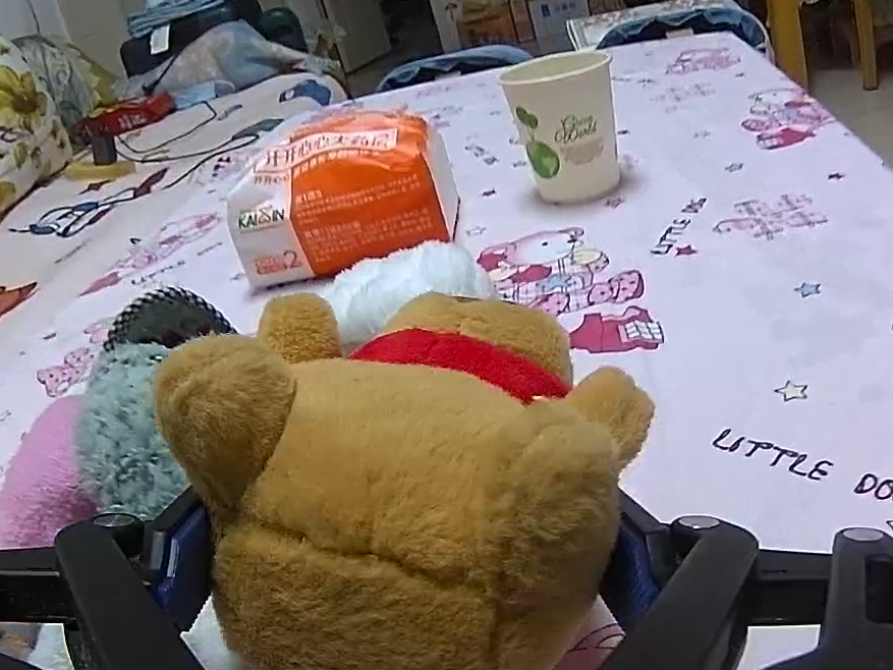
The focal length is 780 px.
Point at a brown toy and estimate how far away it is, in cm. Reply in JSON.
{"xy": [370, 550], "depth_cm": 9.7}
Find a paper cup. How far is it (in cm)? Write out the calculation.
Location: (561, 100)
Opposite edges: (521, 137), (614, 118)
Span in the image = √((614 - 521)² + (137 - 118)²) = 95 px
Actual span ≈ 3.9 cm
Depth = focal length · actual span / span in the image = 780 · 3.9 / 95 = 32.0 cm
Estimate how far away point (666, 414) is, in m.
0.182
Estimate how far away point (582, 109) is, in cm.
29.5
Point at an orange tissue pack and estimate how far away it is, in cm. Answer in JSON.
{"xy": [352, 187], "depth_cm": 29.1}
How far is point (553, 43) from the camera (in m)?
3.316
